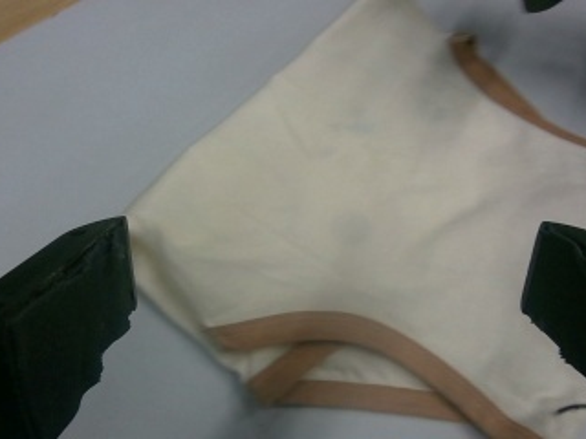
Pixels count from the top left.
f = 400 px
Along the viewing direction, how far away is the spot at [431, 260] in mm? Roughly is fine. 203 mm
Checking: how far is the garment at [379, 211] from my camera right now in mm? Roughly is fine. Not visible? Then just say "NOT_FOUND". 216 mm
